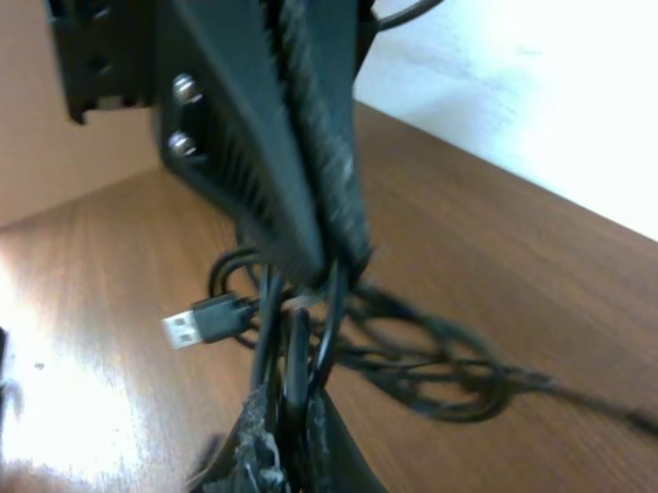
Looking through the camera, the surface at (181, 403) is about 0.443 metres away.
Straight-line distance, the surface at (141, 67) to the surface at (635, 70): 0.501 metres.
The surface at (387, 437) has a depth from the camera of 0.382 metres.
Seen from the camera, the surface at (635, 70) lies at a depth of 0.458 metres.
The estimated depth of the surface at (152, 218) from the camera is 0.754 metres.
